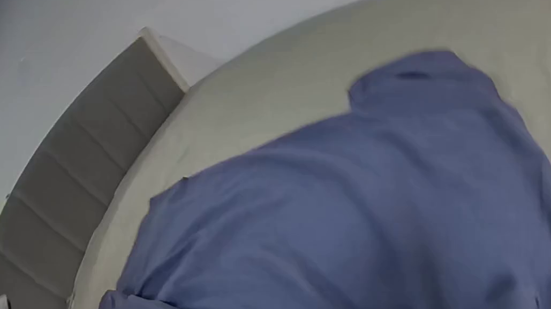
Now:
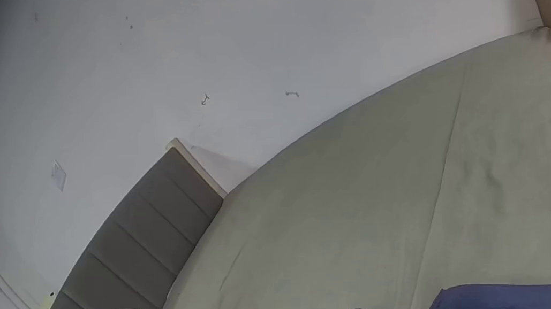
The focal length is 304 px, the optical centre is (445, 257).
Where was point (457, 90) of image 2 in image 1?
[445, 10]
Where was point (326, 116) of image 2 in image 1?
[304, 16]
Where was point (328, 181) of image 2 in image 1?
[287, 84]
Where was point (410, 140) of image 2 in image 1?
[381, 53]
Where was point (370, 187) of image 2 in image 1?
[327, 96]
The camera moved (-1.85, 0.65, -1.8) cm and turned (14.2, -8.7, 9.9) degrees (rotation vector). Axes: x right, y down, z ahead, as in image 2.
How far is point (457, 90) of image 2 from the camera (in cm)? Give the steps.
In image 1: (445, 10)
Lens distortion: too large to triangulate
Depth ≈ 61.7 cm
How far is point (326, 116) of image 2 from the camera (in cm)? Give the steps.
In image 1: (304, 16)
Lens distortion: too large to triangulate
Depth ≈ 101.7 cm
